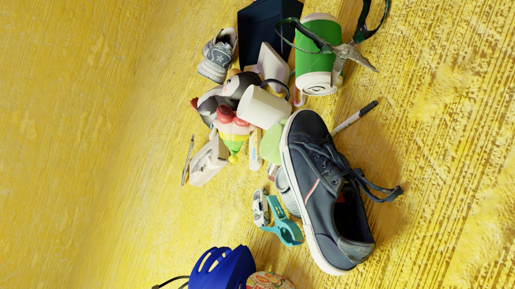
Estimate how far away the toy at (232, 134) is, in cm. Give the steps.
Opposite edges: (251, 124), (229, 162)
Actual span ≈ 10.9 cm
Span in the image = √((251 - 229)² + (162 - 124)²) = 44 px
Focal length ≈ 370 px
Distance = focal length × actual span / span in the image = 370 × 10.9 / 44 = 91.7 cm
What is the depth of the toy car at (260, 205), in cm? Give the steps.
Opposite edges: (259, 188), (261, 226)
Actual span ≈ 8.3 cm
Span in the image = √((261 - 259)² + (226 - 188)²) = 38 px
Distance = focal length × actual span / span in the image = 370 × 8.3 / 38 = 80.8 cm
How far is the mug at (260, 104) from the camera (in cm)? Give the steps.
Opposite edges: (237, 108), (291, 108)
Actual span ≈ 12.0 cm
Span in the image = 291 - 237 = 54 px
Distance = focal length × actual span / span in the image = 370 × 12.0 / 54 = 82.2 cm
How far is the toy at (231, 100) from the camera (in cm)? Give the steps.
Opposite edges: (200, 115), (257, 74)
Actual span ≈ 18.5 cm
Span in the image = √((257 - 200)² + (115 - 74)²) = 70 px
Distance = focal length × actual span / span in the image = 370 × 18.5 / 70 = 97.8 cm
